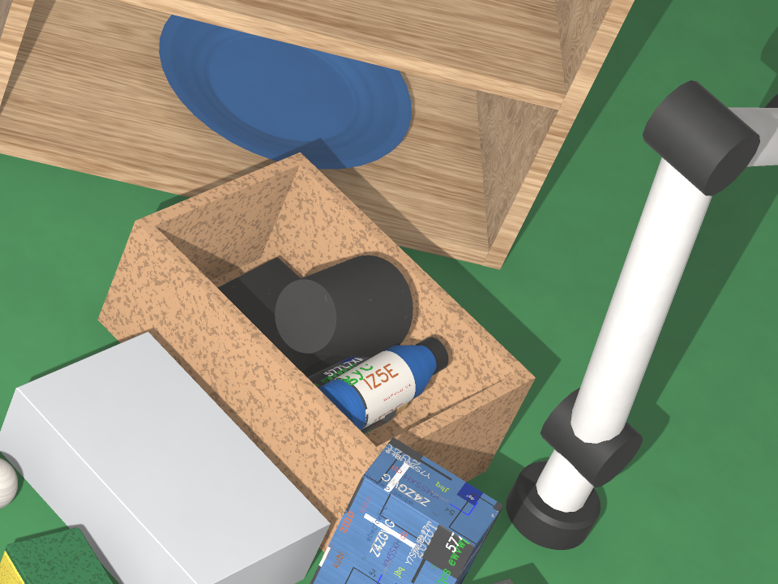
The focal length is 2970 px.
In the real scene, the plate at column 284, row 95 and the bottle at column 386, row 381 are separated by forty-six centimetres, point to point.
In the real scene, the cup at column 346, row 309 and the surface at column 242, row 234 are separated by twenty-one centimetres, point to point.
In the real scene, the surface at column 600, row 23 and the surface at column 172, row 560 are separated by sixty-three centimetres, point to point.
